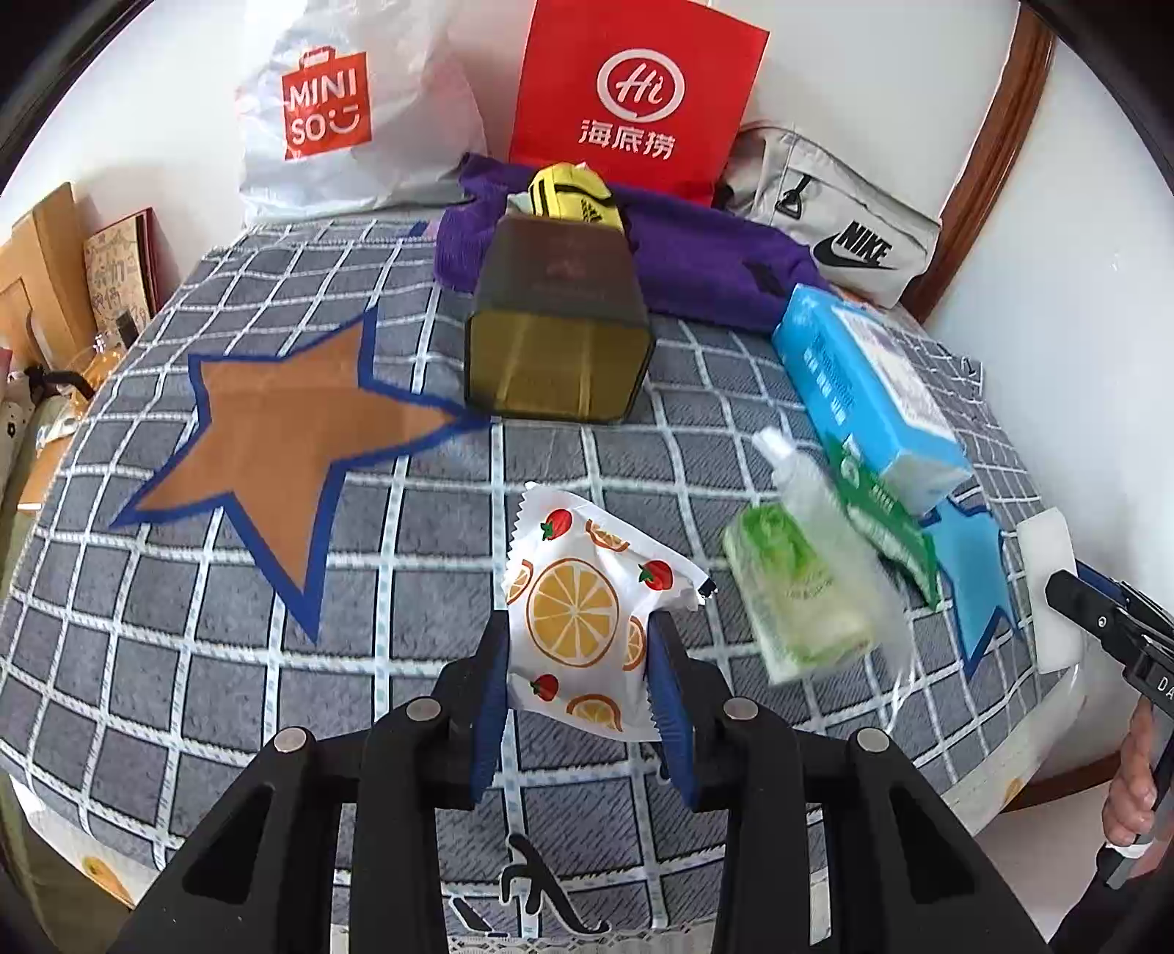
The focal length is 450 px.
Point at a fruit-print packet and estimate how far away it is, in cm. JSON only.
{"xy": [585, 577], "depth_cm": 12.1}
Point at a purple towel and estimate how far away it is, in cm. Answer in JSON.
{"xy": [748, 260], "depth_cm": 40.6}
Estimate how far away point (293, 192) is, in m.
0.278
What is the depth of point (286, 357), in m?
0.207
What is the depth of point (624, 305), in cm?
18.1
